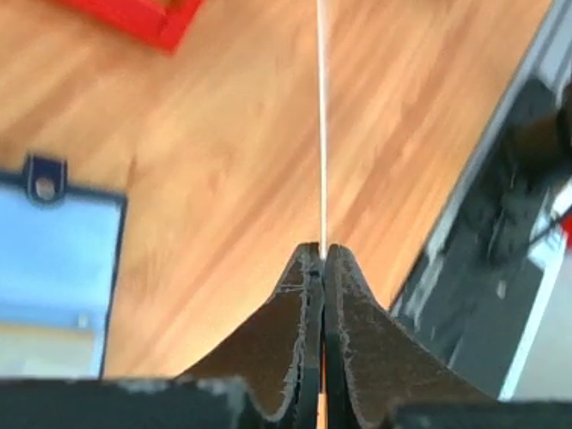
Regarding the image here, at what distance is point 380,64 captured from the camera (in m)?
0.547

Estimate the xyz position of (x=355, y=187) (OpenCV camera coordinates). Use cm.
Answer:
(5.4, -2.1, 50.3)

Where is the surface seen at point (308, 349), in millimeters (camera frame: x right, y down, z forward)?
(3, 18, 89)

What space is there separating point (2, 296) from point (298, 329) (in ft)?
0.995

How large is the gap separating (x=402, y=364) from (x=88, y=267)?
12.81 inches

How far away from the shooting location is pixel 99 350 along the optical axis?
14.86 inches

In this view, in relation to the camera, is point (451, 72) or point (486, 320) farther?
point (451, 72)

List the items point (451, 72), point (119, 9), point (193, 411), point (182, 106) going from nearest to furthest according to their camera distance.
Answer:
point (193, 411) → point (119, 9) → point (182, 106) → point (451, 72)

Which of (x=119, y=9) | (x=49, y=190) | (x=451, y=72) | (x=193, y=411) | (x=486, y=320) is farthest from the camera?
(x=451, y=72)

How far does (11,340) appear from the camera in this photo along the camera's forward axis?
354mm

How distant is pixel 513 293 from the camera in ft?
1.803

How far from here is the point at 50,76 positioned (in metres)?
0.408

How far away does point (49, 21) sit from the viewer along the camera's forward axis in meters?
0.416

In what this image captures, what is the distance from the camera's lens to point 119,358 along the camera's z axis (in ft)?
1.276

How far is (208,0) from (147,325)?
9.34 inches

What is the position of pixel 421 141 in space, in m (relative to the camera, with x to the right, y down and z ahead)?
(0.115, -0.062, 0.547)

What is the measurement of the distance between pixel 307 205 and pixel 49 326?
0.633 feet

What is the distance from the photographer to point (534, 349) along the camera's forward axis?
548 mm

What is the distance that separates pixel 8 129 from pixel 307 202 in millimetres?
202

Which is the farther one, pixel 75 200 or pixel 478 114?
pixel 478 114

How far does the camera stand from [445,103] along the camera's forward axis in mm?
574

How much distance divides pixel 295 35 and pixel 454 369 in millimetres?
286

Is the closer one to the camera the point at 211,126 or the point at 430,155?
the point at 211,126
